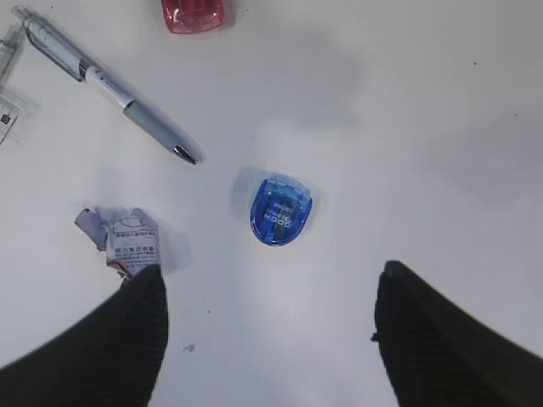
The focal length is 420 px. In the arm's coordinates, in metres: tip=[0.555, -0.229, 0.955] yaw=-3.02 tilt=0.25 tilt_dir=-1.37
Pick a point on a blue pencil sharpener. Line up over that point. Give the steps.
Blue pencil sharpener: at (280, 211)
Spot straight below the gripper: (269, 184)
Gap right in the image ~ 0.007 m
Gap up in the image ~ -0.016 m
Image right, in the arm's axes = (cos(yaw), sin(yaw)) = (cos(-3.02), sin(-3.02)) = (-0.993, -0.121)
Image up, in the arm's axes = (-sin(yaw), cos(yaw)) = (0.121, -0.993)
Move = gap right * image right + gap up * image up = 0.007 * (-0.993, -0.121) + (-0.016) * (0.121, -0.993) = (-0.009, 0.015) m
New position = tip + move = (0.555, -0.229) + (-0.009, 0.015) = (0.546, -0.214) m
Distance to move = sqrt((-0.009)**2 + 0.015**2) = 0.017 m
Lined up before the move (within 0.02 m)? 0.017 < 0.02, so yes
